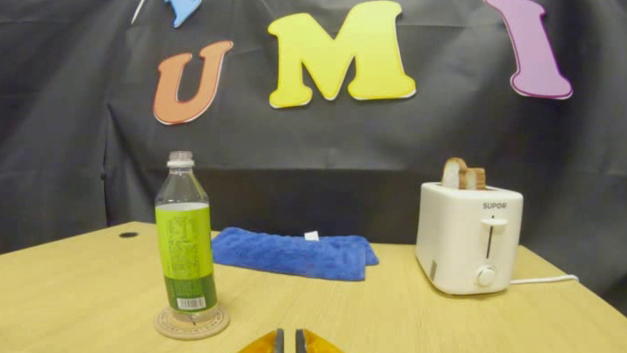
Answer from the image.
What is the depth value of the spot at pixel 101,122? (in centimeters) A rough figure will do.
around 95 cm
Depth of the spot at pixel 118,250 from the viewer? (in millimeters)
around 523 mm
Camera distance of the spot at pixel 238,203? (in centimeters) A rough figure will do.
around 72 cm
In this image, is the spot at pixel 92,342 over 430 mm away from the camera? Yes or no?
no
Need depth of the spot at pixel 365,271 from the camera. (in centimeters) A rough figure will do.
around 46 cm
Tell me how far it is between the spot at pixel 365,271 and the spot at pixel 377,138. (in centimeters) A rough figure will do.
around 31 cm
